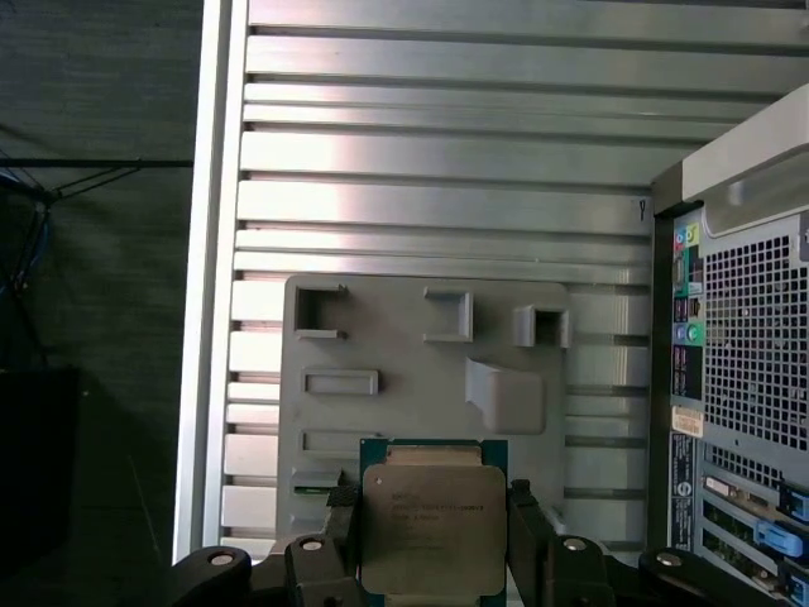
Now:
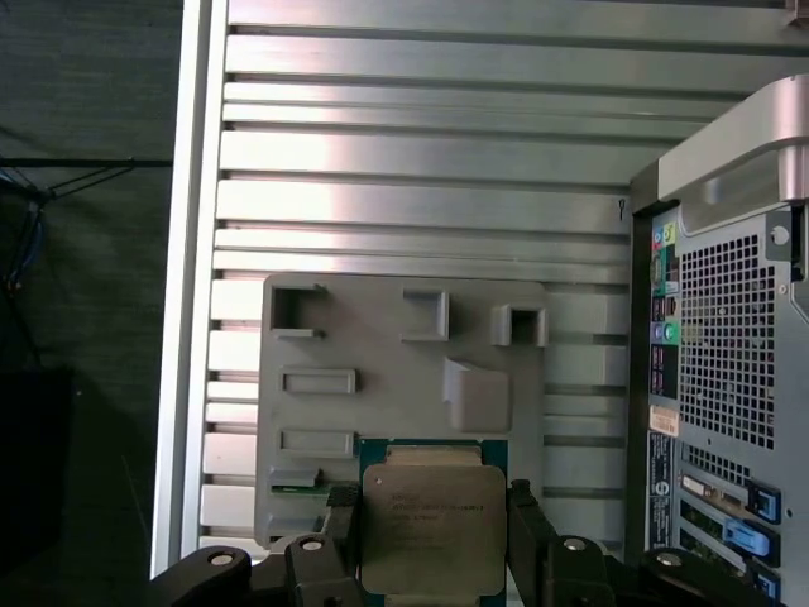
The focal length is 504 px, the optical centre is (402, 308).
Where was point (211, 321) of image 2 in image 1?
[232, 322]
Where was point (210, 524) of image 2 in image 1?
[231, 525]
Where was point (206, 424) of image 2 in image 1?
[227, 425]
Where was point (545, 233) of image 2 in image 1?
[566, 234]
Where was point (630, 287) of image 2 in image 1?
[651, 288]
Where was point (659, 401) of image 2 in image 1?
[682, 402]
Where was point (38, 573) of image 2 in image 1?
[45, 573]
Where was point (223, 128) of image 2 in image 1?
[243, 128]
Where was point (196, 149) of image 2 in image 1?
[216, 150]
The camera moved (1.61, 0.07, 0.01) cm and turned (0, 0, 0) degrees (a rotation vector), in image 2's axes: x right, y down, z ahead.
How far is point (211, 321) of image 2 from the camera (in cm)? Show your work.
Same point in image 1: (232, 322)
Lens distortion: small
With the camera's turn undone = (232, 322) rotated by (0, 0, 0) degrees = (232, 322)
Shift in x = 232 - 211 = 21 px
Pixels from centre = 232 - 402 = -170 px
Depth = (focal length * move right - pixels from centre * move ahead) / shift = (504 * 1.61 - (-170) * 0.01) / 21 = (811.44 - (-1.7)) / 21 = 813.14 / 21 = 38.7 cm
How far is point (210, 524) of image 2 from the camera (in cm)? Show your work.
Same point in image 1: (231, 525)
Lens distortion: small
With the camera's turn undone = (231, 525) rotated by (0, 0, 0) degrees = (231, 525)
Shift in x = 231 - 210 = 21 px
Pixels from centre = 231 - 402 = -171 px
Depth = (focal length * move right - pixels from centre * move ahead) / shift = (504 * 1.61 - (-171) * 0.01) / 21 = (811.44 - (-1.71)) / 21 = 813.15 / 21 = 38.7 cm
